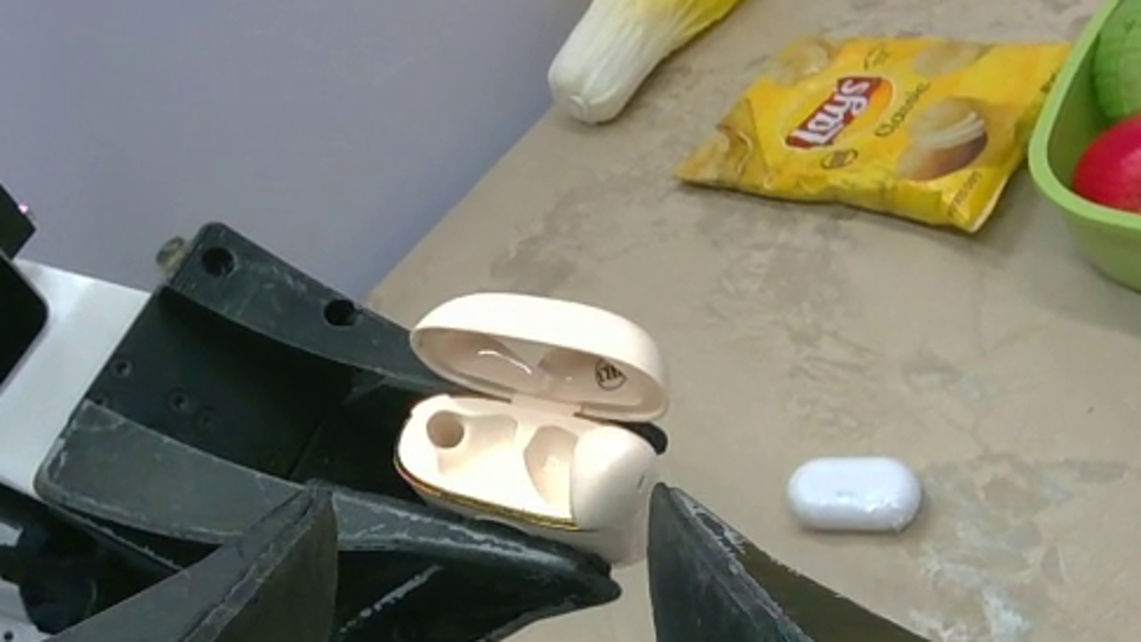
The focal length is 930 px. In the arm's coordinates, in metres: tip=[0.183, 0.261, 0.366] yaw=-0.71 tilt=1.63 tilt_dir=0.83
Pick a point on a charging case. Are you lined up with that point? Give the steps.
Charging case: at (528, 453)
Spot straight below the gripper: (566, 594)
Offset right in the picture ≈ 0.001 m
Offset up in the picture ≈ 0.022 m
Picture right, in the arm's axes = (cos(yaw), sin(yaw)) = (cos(-0.71), sin(-0.71)) = (0.758, -0.652)
Picture up, in the arm's axes = (-sin(yaw), cos(yaw)) = (0.652, 0.758)
Move = offset right × picture right + offset up × picture up = 0.001 × (0.758, -0.652) + 0.022 × (0.652, 0.758) = (0.015, 0.016) m
Target = tip + move = (0.183, 0.261) + (0.015, 0.016) = (0.198, 0.277) m
Distance to move = √(0.015² + 0.016²) = 0.022 m
Lined up (within 0.02 m)? 0.022 ≥ 0.02, so no
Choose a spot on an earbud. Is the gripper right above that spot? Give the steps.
Earbud: at (610, 462)
Spot straight below the gripper: (566, 594)
Offset right in the picture ≈ 0.017 m
Offset up in the picture ≈ 0.011 m
Picture right, in the arm's axes = (cos(yaw), sin(yaw)) = (cos(-0.71), sin(-0.71)) = (0.758, -0.652)
Picture up, in the arm's axes = (-sin(yaw), cos(yaw)) = (0.652, 0.758)
Move = offset right × picture right + offset up × picture up = 0.017 × (0.758, -0.652) + 0.011 × (0.652, 0.758) = (0.020, -0.003) m
Target = tip + move = (0.183, 0.261) + (0.020, -0.003) = (0.203, 0.258) m
Distance to move = √(0.020² + (-0.003)²) = 0.02022 m
Lined up (within 0.02 m)? 0.02022 ≥ 0.02, so no
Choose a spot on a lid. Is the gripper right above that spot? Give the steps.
Lid: at (502, 345)
Spot straight below the gripper: (566, 594)
Offset right in the picture ≈ 0.002 m
Offset up in the picture ≈ 0.037 m
Picture right, in the arm's axes = (cos(yaw), sin(yaw)) = (cos(-0.71), sin(-0.71)) = (0.758, -0.652)
Picture up, in the arm's axes = (-sin(yaw), cos(yaw)) = (0.652, 0.758)
Move = offset right × picture right + offset up × picture up = 0.002 × (0.758, -0.652) + 0.037 × (0.652, 0.758) = (0.026, 0.027) m
Target = tip + move = (0.183, 0.261) + (0.026, 0.027) = (0.209, 0.288) m
Distance to move = √(0.026² + 0.027²) = 0.037 m
Lined up (within 0.02 m)? 0.037 ≥ 0.02, so no
